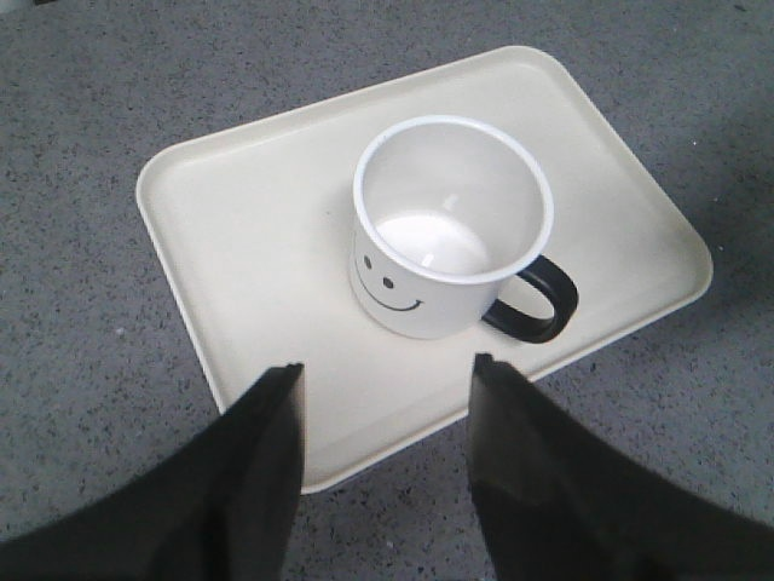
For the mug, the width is 3.5 inches.
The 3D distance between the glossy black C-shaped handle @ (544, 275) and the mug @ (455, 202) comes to 3.2 inches.
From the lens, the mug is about 13.2 inches away.
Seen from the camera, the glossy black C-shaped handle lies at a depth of 10.7 inches.
